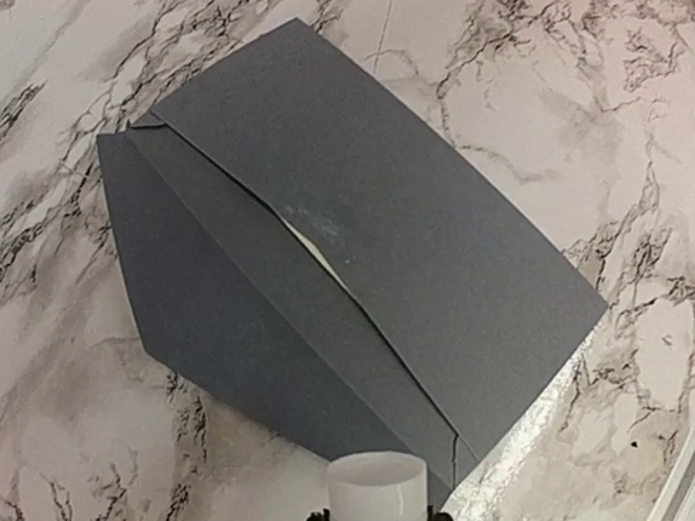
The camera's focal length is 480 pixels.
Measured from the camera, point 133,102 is 222mm away.
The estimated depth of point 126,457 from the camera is 168mm.
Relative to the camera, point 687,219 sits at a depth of 220mm.
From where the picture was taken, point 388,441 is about 176mm away.
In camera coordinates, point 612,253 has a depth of 209mm.
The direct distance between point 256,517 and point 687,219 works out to 261mm.
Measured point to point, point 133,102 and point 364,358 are 171mm apart.
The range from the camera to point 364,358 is 185mm.
